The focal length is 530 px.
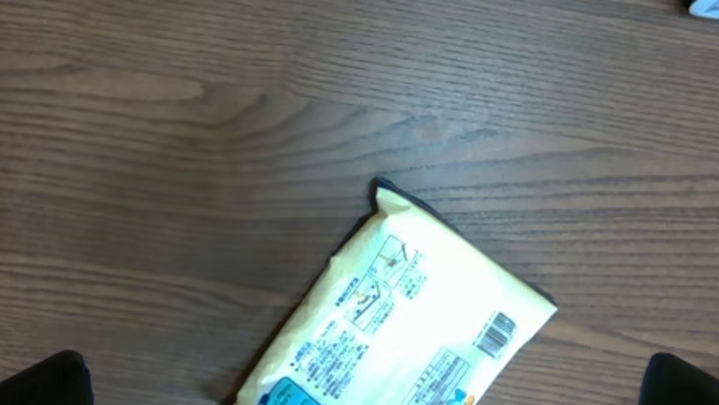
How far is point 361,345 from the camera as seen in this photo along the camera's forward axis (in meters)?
0.32

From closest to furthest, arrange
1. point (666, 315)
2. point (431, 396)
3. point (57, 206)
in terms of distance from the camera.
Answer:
point (431, 396)
point (57, 206)
point (666, 315)

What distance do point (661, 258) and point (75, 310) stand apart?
389mm

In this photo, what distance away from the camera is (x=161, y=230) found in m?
0.33

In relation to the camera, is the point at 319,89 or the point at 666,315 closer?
the point at 319,89

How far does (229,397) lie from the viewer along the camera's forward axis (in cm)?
34.6

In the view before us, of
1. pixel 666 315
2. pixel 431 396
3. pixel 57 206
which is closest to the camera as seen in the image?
pixel 431 396

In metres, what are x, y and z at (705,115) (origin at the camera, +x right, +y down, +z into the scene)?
(0.231, -0.058, 0.349)

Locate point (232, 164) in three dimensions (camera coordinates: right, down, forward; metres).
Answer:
(-0.081, -0.024, 0.334)

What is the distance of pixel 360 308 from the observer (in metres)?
0.33

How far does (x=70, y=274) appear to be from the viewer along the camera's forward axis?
33.3 cm

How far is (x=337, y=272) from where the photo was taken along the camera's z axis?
32.9 cm

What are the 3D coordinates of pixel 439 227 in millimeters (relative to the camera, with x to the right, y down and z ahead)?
(48, 15, 319)

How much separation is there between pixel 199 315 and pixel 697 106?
1.167 feet

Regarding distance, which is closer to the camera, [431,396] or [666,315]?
[431,396]

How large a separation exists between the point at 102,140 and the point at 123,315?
0.369 ft

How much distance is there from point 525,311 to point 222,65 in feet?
0.79

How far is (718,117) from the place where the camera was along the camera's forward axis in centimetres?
35.0

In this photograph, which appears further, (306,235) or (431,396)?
(306,235)

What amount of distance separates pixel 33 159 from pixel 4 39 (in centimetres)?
7.5

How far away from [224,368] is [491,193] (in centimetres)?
20.9

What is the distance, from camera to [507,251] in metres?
0.35

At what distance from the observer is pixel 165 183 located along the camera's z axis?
0.33 metres
